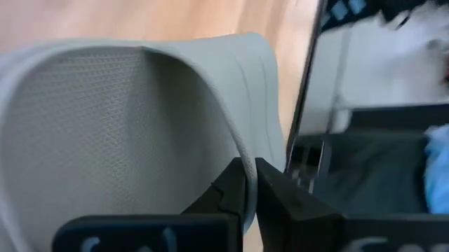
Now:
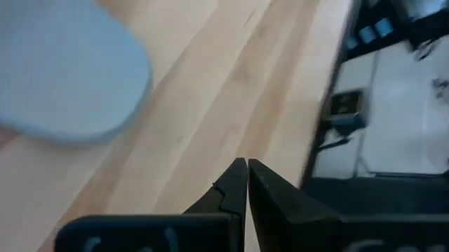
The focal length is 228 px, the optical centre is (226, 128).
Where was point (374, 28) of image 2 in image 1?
[346, 2]
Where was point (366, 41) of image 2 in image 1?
[340, 14]
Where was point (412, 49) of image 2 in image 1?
[386, 21]
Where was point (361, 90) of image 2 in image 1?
[322, 141]
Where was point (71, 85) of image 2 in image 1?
out of view
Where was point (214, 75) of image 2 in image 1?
hidden
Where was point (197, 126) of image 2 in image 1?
hidden
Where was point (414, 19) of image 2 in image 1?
out of view
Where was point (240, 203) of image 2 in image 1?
on the gripper
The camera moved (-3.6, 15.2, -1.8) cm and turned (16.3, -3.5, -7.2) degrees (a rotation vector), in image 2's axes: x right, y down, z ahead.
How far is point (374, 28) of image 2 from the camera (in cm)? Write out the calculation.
Same point in image 1: (346, 2)
Lens distortion: small
Without the rotation = (346, 2) rotated by (-16.3, 3.5, 7.2) degrees = (362, 89)
Disparity in y = 89 - 28 = 61 px
Pixels from centre = 89 - 128 = -39 px
Depth = (focal length * move down - pixels from centre * move ahead) / disparity = (228 * 15.2 - (-39) * (-1.8)) / 61 = (3465.6 - 70.2) / 61 = 3395.4 / 61 = 55.7 cm
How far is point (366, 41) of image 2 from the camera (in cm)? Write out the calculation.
Same point in image 1: (340, 14)
Lens distortion: small
Without the rotation = (340, 14) rotated by (-16.3, 3.5, 7.2) degrees = (356, 99)
Disparity in y = 99 - 41 = 58 px
Pixels from centre = 99 - 128 = -29 px
Depth = (focal length * move down - pixels from centre * move ahead) / disparity = (228 * 15.2 - (-29) * (-1.8)) / 58 = (3465.6 - 52.2) / 58 = 3413.4 / 58 = 58.9 cm
